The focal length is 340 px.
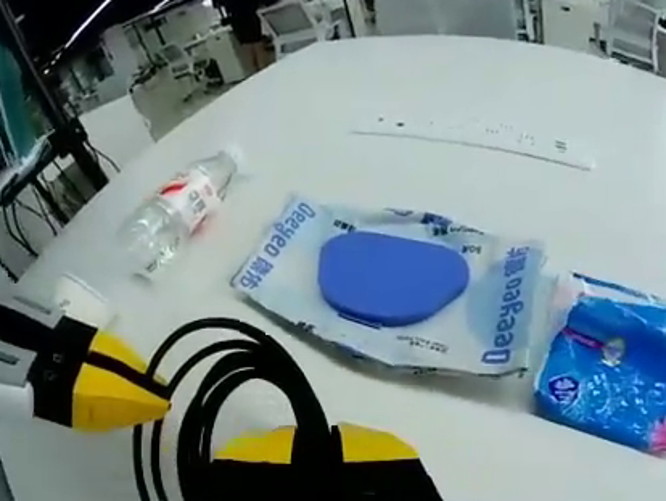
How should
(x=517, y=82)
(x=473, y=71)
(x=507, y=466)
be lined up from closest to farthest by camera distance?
(x=507, y=466), (x=517, y=82), (x=473, y=71)

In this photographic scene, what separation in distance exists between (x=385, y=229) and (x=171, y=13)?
212.75 inches

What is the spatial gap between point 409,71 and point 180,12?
5072 millimetres

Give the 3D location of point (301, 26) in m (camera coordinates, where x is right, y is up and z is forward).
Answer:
(-0.214, 1.786, 2.265)

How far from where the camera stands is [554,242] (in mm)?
224

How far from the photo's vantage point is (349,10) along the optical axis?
291.6 centimetres

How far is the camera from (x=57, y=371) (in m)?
0.099

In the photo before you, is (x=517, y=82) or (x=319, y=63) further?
(x=319, y=63)

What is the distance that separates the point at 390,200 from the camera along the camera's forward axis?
300mm

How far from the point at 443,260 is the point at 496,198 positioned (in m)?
0.099

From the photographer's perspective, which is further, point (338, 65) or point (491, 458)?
point (338, 65)

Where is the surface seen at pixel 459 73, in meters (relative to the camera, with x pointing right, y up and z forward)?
(0.225, 0.312, 0.509)

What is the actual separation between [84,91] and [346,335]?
5.284 meters

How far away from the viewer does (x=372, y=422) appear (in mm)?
170

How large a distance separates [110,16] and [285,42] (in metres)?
3.265

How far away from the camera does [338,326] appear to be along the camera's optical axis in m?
0.207

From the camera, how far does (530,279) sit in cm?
17.3

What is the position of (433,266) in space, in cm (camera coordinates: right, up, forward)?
(6.7, -1.0, 22.0)

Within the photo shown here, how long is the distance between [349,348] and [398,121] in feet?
1.049

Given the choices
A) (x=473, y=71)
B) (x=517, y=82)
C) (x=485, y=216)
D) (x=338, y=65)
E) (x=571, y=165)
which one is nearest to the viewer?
(x=485, y=216)

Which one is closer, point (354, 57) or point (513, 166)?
point (513, 166)

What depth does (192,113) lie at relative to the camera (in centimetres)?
327.0

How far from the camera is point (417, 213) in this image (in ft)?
0.872
